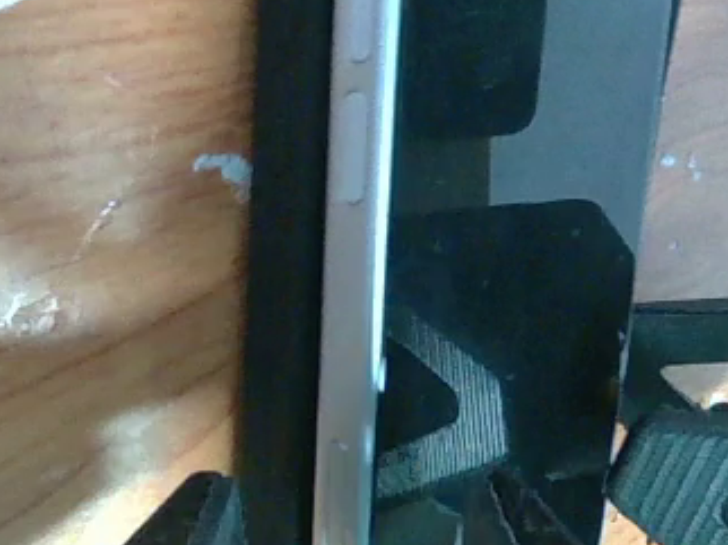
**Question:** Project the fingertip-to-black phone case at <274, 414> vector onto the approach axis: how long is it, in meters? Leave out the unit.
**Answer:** 0.014

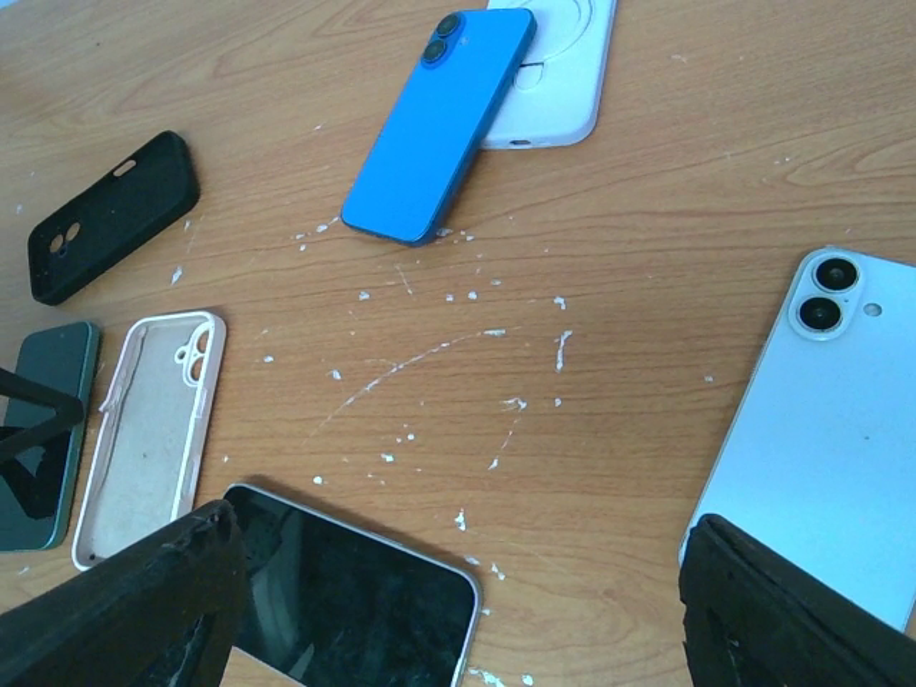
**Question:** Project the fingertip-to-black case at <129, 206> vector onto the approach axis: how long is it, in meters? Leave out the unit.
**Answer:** 0.333

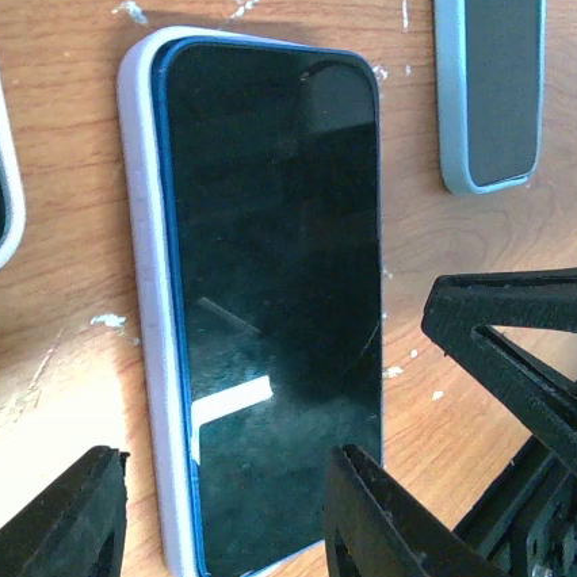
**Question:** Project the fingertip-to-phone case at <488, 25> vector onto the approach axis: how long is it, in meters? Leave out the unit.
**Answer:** 0.172

